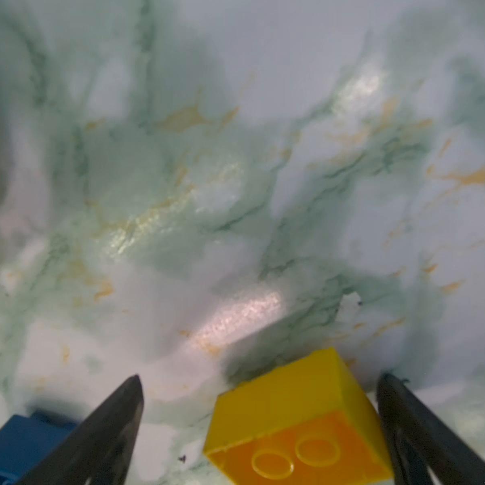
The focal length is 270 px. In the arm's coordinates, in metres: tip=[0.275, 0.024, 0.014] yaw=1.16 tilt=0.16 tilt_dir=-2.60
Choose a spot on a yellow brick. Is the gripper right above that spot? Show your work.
Yellow brick: at (296, 425)
Where the gripper would land: (255, 390)
Offset right in the picture ≈ 0.013 m
Offset up in the picture ≈ 0.010 m (measured in the arm's xy plane; from this camera angle, the point appears below the landing spot)
Picture right, in the arm's axes = (cos(yaw), sin(yaw)) = (cos(1.16), sin(1.16)) = (0.399, 0.917)
Picture up, in the arm's axes = (-sin(yaw), cos(yaw)) = (-0.917, 0.399)
Move = offset right · picture right + offset up · picture up = 0.013 · (0.399, 0.917) + 0.010 · (-0.917, 0.399) = (-0.004, 0.016) m
New position = tip + move = (0.275, 0.024) + (-0.004, 0.016) = (0.271, 0.040) m
Distance to move = √((-0.004)² + 0.016²) = 0.016 m
Lined up (within 0.02 m)? 0.016 < 0.02, so yes
